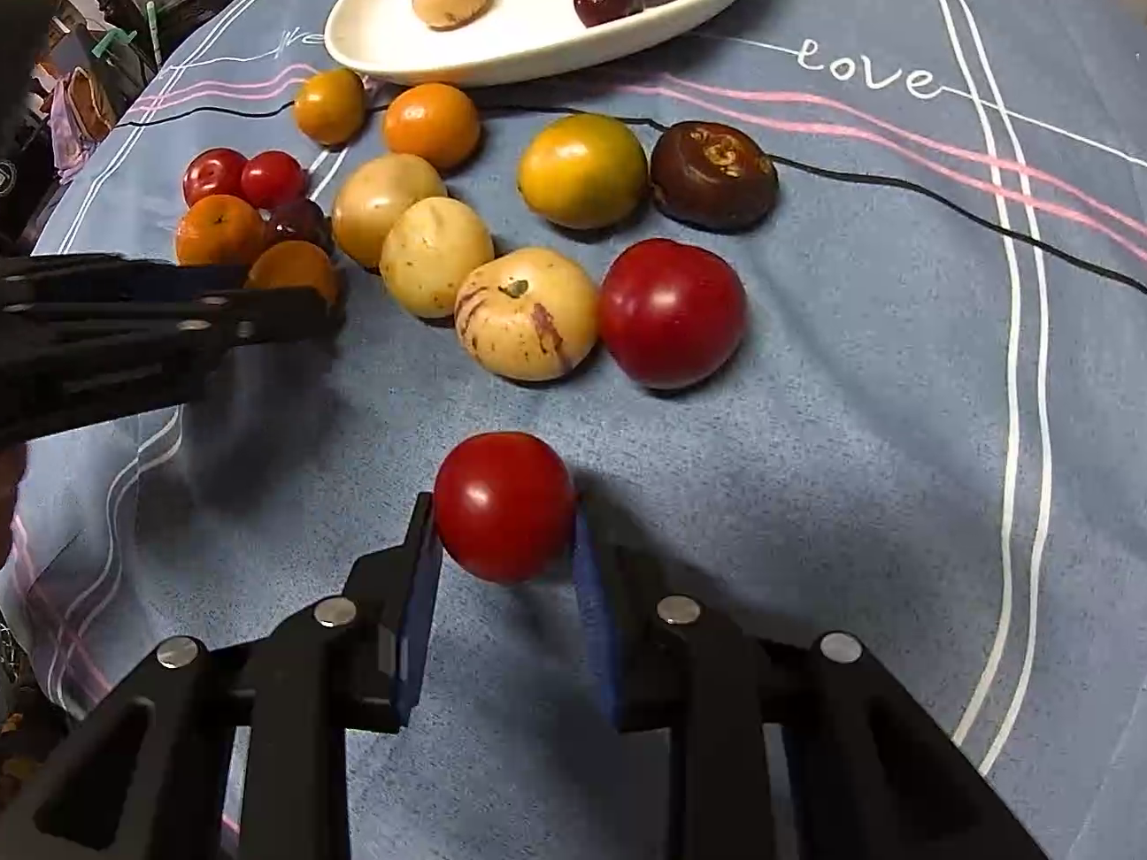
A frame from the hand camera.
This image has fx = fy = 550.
The physical width of the red tomato @ (504, 494) comes out to 29 millimeters.
From where the picture was taken, the orange fruit @ (429, 122) is about 194 millimeters away.
Relative to the camera, the red tomato @ (504, 494) sits at a depth of 106 millimeters.
Seen from the camera, the white plate @ (533, 2) lies at a depth of 246 millimeters.
